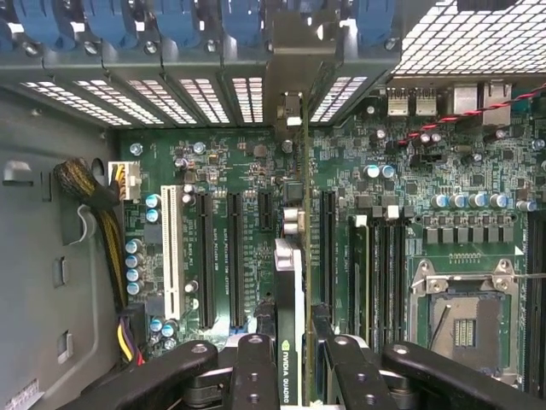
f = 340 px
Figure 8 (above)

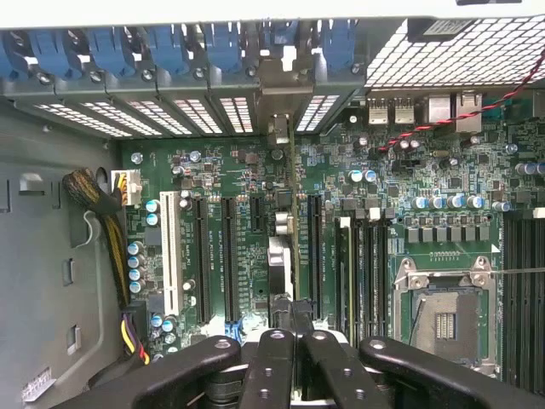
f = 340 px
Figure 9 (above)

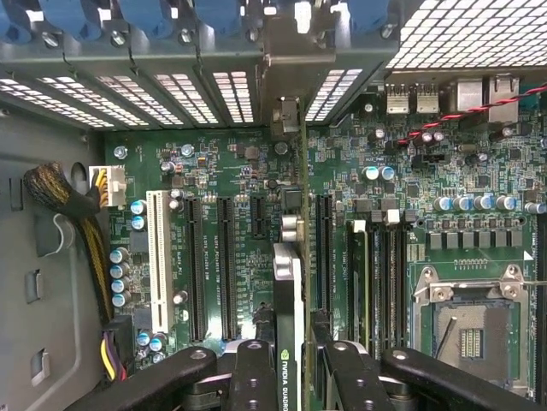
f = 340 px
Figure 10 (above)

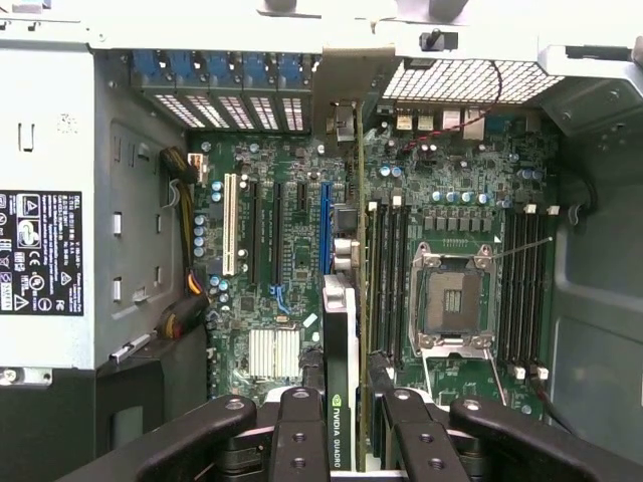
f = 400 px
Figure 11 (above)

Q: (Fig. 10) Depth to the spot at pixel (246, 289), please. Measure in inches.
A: 8
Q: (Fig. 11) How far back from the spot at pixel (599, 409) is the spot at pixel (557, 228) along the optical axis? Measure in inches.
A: 2
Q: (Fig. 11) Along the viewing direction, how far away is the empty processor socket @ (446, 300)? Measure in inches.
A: 14
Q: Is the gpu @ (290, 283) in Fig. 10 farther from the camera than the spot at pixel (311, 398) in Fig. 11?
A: Yes
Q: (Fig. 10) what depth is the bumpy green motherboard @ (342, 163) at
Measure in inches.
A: 8
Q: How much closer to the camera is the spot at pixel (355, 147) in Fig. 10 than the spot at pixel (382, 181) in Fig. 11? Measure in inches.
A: 5
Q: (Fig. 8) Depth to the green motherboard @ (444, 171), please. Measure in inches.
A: 9
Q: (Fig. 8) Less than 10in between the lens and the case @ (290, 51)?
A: Yes
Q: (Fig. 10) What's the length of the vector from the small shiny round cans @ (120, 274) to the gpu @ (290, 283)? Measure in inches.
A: 5
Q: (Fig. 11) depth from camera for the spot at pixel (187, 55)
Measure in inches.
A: 9
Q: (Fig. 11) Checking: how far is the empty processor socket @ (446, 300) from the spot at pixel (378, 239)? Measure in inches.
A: 3
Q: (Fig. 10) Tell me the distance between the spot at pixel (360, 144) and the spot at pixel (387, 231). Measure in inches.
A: 2
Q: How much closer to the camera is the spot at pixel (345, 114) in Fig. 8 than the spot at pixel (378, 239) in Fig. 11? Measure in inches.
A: 6
